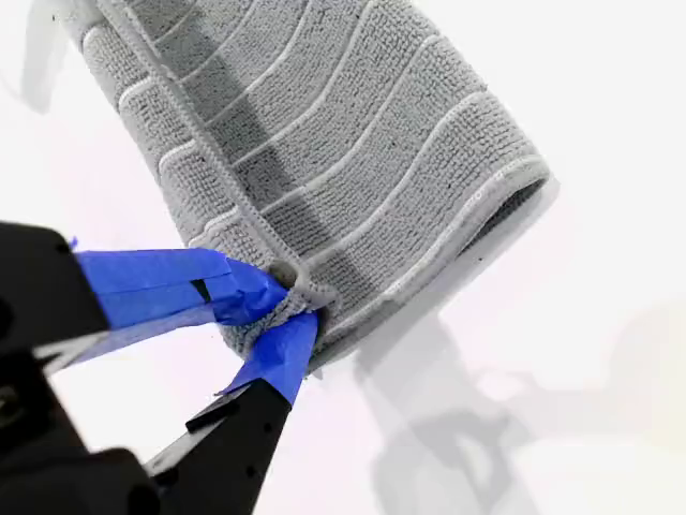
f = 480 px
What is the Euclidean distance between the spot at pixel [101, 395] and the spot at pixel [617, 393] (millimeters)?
278mm

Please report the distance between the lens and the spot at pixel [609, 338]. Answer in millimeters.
147mm

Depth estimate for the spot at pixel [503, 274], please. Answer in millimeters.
159mm

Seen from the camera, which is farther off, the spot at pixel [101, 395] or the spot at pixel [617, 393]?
the spot at pixel [101, 395]

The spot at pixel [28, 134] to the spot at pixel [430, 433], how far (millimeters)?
289mm

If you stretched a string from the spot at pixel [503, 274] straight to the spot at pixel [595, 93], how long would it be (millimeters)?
59mm

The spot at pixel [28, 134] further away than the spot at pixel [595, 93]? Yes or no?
yes

